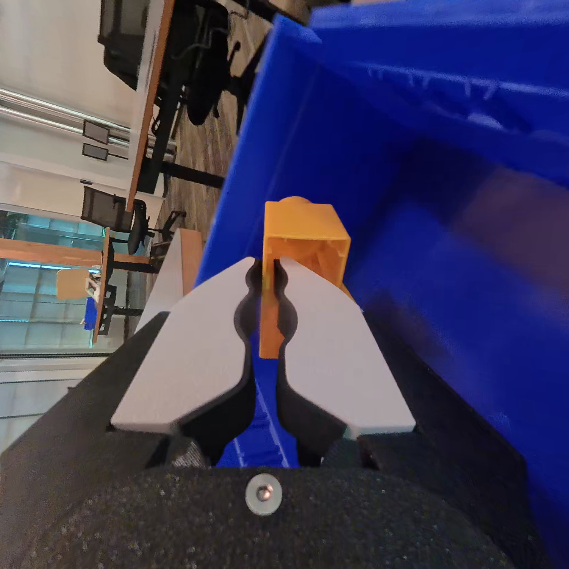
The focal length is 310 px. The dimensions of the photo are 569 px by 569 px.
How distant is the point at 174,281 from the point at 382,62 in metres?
0.390

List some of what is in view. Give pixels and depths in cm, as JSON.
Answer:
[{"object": "orange block", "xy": [302, 235], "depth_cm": 11.9}, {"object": "blue bin", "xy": [476, 117], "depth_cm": 10.9}]

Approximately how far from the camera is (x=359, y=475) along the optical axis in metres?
0.053

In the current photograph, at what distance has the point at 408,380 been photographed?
0.075 metres

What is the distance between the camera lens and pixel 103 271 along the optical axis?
2621 millimetres

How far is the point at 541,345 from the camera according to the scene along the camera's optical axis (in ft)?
0.432

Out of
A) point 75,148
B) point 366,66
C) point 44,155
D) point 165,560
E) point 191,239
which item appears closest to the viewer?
point 165,560

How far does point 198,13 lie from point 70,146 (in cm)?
409.4

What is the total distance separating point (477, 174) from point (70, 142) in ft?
18.146

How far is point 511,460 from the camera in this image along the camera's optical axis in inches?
5.19

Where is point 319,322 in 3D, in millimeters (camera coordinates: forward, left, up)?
(92, -10, -11)

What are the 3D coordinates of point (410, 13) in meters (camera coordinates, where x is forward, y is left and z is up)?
(0.075, -0.030, 0.065)

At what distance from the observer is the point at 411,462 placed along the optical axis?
0.059m

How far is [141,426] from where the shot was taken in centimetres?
6.1

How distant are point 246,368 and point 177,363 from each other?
0.70 inches

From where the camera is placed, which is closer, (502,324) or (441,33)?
(441,33)

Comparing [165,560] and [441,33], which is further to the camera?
[441,33]

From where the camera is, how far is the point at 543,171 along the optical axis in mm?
127
